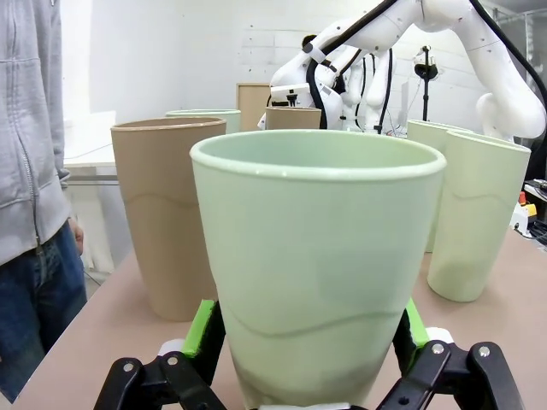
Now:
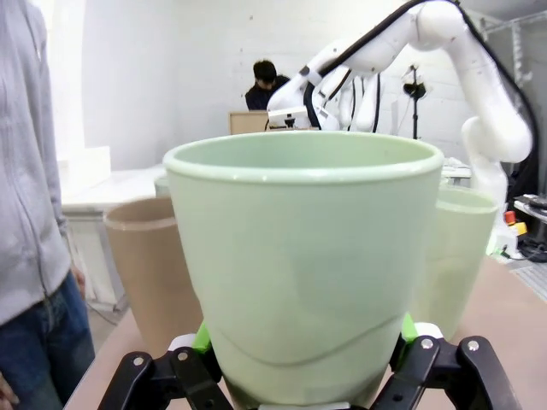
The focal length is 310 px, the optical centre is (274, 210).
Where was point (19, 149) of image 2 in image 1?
[23, 88]
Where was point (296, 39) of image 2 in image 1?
[307, 16]
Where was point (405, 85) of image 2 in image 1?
[417, 66]
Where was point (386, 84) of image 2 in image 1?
[397, 64]
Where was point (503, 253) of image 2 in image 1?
[516, 230]
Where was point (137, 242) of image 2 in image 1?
[145, 148]
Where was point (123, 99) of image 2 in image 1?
[130, 67]
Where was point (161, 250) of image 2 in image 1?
[173, 160]
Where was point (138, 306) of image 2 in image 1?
[139, 232]
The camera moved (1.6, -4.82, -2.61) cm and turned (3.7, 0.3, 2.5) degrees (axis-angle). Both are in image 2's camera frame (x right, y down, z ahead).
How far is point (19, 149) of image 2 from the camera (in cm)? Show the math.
Same point in image 1: (23, 88)
Lens distortion: too large to triangulate
Depth ≈ 35.1 cm
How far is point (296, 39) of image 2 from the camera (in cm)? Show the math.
Same point in image 1: (307, 16)
Lens distortion: too large to triangulate
Depth ≈ 317.8 cm
